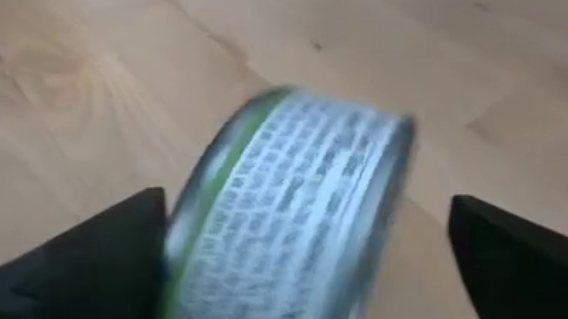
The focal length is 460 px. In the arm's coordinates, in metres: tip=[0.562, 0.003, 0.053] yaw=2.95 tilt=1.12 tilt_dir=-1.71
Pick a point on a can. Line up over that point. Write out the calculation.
Can: pixel (282, 217)
Where the gripper would land: (315, 207)
Gap right in the image ≈ -0.006 m
Gap up in the image ≈ -0.020 m
Image right, in the arm's axes = (cos(yaw), sin(yaw)) = (cos(2.95), sin(2.95)) = (-0.982, 0.190)
Image up, in the arm's axes = (-sin(yaw), cos(yaw)) = (-0.190, -0.982)
Move = gap right × image right + gap up × image up = -0.006 × (-0.982, 0.190) + (-0.020) × (-0.190, -0.982) = (0.010, 0.019) m
New position = tip + move = (0.562, 0.003) + (0.010, 0.019) = (0.572, 0.022) m
Length of the move = √(0.010² + 0.019²) = 0.021 m
Lined up before moving (within 0.02 m)? 0.021 ≥ 0.02, so no
